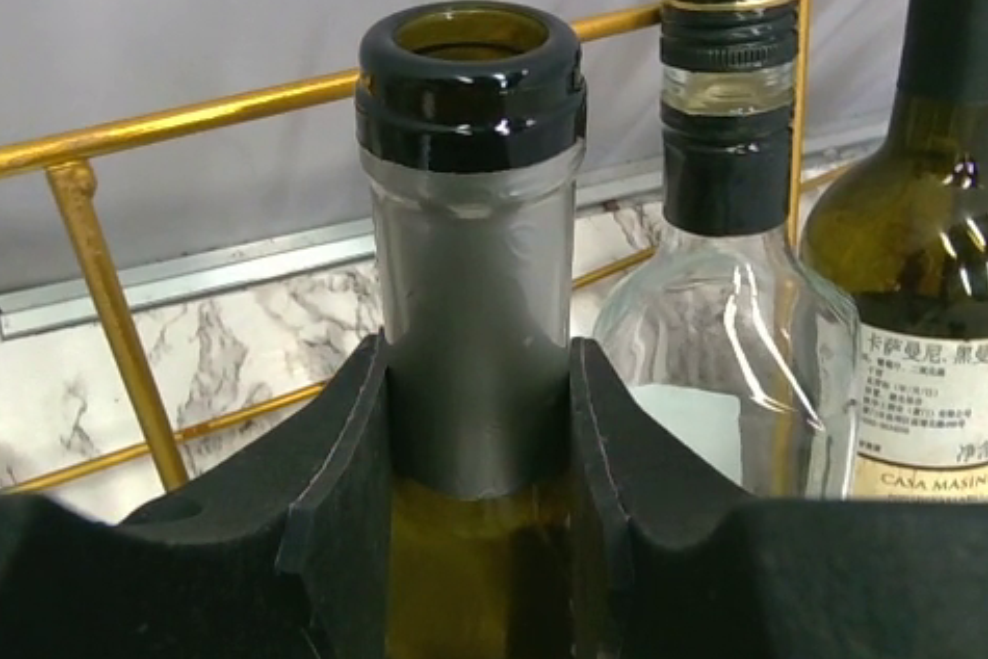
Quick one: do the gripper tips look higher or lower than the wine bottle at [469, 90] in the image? lower
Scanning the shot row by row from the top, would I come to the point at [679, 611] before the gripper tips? no
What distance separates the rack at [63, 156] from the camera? 12.7 cm
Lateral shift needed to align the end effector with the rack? 6.6 cm to the left
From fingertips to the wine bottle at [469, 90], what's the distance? 7.0 cm
